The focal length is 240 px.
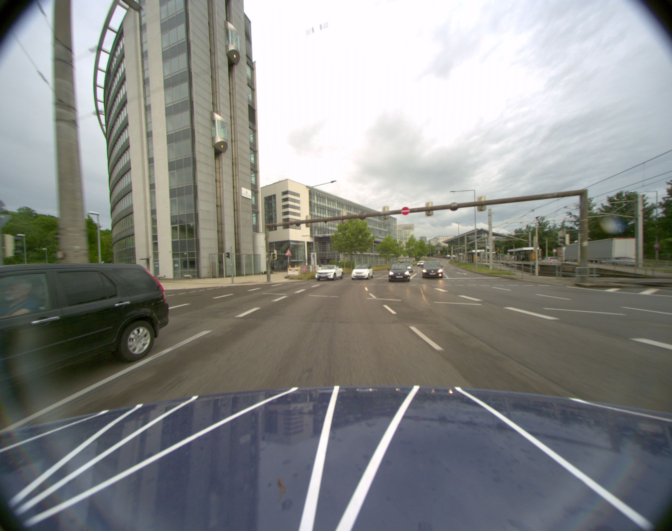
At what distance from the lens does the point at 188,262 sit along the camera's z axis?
29.7 metres

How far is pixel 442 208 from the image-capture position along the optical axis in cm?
1593

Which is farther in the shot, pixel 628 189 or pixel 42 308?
pixel 628 189

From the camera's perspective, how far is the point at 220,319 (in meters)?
7.72

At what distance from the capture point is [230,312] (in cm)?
859

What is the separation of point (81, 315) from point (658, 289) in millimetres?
20965

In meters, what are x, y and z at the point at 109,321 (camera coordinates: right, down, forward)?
(-3.46, 0.80, 3.58)

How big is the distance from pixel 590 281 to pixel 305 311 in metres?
17.7

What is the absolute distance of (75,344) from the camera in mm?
3102

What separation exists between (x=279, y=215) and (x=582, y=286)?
59.2m

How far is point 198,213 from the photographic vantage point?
3000 cm

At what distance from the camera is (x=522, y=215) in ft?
87.0

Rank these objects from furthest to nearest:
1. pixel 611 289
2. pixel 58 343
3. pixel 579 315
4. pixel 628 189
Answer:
pixel 628 189
pixel 611 289
pixel 579 315
pixel 58 343

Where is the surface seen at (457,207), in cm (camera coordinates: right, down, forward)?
(803, -400, 1569)

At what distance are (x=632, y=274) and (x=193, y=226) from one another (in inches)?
1843

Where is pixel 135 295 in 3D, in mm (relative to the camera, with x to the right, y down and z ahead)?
(-3623, 495, 4244)

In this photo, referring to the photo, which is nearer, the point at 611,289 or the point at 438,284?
the point at 611,289

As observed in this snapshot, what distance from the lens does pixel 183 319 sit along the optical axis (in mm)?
7788

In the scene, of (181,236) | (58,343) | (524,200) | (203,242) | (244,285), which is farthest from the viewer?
(181,236)

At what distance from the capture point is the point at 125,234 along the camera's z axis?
40.3 meters

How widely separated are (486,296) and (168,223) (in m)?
35.7

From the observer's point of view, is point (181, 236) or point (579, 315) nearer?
point (579, 315)

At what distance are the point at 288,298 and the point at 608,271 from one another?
3096 cm
